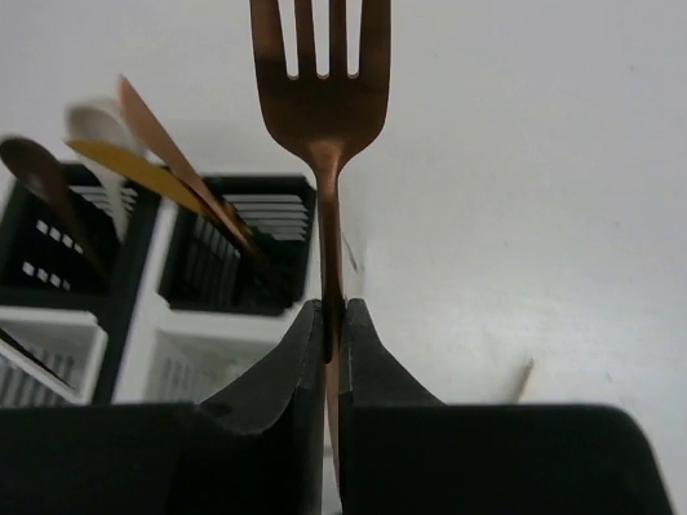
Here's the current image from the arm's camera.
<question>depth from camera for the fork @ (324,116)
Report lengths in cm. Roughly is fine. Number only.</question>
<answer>12</answer>
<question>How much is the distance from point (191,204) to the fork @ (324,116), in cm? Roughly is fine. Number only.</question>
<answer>20</answer>
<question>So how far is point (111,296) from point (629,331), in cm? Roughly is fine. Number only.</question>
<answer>35</answer>
